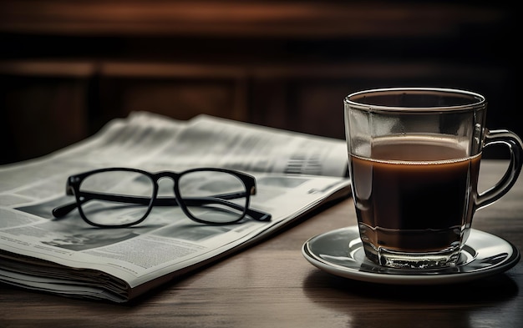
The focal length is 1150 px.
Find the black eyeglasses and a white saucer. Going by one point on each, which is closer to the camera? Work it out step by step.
Black eyeglasses: pixel (143, 191), depth ≈ 94.3 cm
White saucer: pixel (362, 269), depth ≈ 69.4 cm
Comparison: 69.4 < 94.3
Closer: white saucer
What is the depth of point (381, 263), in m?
0.713
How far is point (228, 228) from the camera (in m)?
0.820
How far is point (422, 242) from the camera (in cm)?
70.3
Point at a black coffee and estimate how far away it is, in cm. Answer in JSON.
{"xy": [414, 194], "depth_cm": 69.9}
